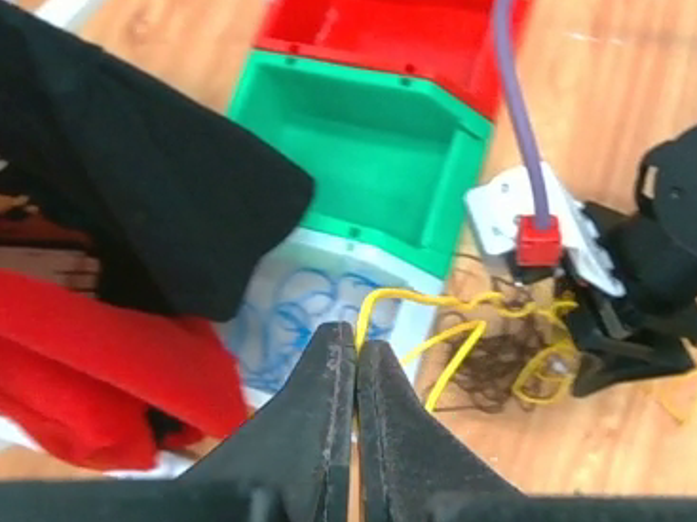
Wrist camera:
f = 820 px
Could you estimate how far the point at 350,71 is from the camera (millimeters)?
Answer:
Close to 572 mm.
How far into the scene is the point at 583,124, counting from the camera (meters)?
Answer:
Roughly 0.602 m from the viewpoint.
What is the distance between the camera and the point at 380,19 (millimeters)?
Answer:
669 mm from the camera.
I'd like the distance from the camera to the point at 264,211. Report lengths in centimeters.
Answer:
It's roughly 45.1 cm from the lens.
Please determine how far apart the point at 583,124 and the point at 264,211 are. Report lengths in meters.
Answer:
About 0.277 m apart.
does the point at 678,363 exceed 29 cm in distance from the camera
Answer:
yes
